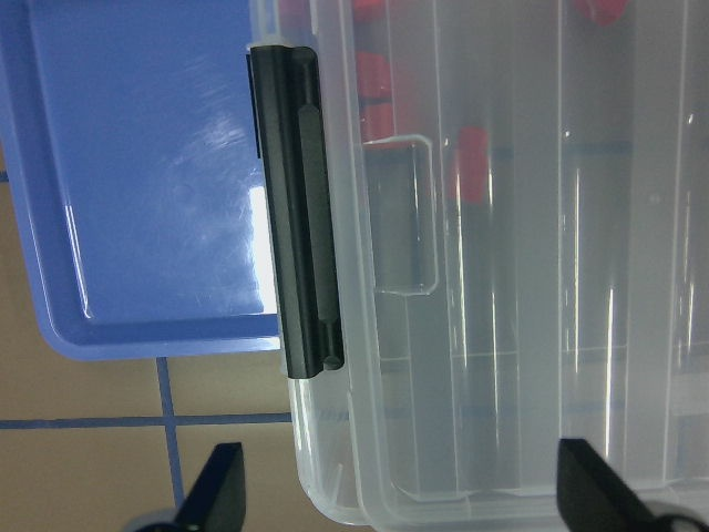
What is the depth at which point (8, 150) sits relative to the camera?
1.351 ft

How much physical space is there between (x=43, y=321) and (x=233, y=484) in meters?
0.391

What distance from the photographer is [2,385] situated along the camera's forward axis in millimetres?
489

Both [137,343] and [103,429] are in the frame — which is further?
[103,429]

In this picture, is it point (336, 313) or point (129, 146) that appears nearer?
point (336, 313)

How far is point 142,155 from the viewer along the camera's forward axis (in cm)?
43.7

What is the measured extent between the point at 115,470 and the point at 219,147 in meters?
0.333

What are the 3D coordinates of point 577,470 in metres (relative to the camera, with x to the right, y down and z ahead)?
(0.056, 0.052, 0.132)

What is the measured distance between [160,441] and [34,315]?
165 millimetres

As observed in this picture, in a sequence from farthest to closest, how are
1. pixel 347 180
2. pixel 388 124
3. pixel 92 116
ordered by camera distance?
pixel 92 116 > pixel 388 124 > pixel 347 180

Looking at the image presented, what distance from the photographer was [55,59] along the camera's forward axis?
1.384 feet

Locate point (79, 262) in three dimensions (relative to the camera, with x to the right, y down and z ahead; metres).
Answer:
(-0.248, -0.005, 0.458)

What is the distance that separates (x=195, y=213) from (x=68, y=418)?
24.2 cm

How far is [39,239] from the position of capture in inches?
16.96

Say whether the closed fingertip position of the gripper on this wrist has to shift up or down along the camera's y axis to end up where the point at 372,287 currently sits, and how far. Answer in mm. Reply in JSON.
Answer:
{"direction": "up", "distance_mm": 47}

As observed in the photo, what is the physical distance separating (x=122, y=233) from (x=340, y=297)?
0.264 meters

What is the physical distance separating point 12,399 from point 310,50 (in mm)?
453

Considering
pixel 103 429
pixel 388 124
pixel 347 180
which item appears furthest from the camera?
pixel 103 429

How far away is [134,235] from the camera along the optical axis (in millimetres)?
452

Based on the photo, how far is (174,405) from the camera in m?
0.488

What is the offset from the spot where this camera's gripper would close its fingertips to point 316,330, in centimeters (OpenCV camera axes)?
(-3.5, -2.3, 12.6)

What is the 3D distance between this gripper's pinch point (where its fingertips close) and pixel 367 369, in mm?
132

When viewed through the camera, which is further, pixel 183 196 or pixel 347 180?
pixel 183 196

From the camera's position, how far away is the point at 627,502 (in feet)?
0.365

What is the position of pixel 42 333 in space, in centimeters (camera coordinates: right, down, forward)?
(-27.3, 5.6, 44.5)

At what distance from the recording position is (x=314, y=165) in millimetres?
271

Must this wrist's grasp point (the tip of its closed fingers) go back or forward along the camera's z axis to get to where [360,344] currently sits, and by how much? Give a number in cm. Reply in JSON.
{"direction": "forward", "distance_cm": 12.8}
